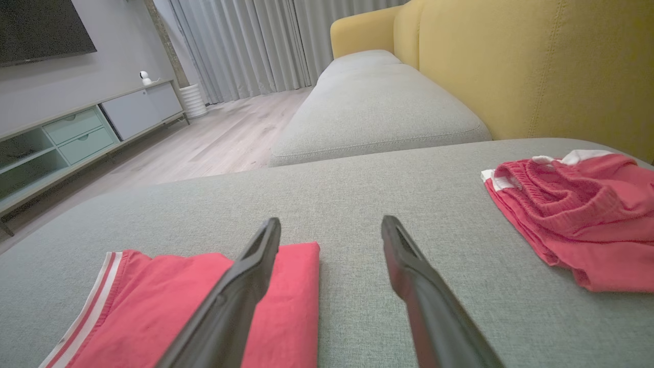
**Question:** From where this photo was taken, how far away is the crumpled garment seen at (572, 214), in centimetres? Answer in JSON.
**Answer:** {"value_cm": 18.8}

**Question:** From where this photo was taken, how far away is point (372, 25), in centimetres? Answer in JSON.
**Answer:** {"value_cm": 233.3}

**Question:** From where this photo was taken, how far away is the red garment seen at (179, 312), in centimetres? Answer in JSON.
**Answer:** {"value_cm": 18.5}

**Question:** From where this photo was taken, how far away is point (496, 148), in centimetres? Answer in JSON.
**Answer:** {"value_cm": 38.4}

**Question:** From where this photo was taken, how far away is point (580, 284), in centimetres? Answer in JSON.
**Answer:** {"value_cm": 17.8}

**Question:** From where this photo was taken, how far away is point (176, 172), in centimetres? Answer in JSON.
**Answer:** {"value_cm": 164.7}

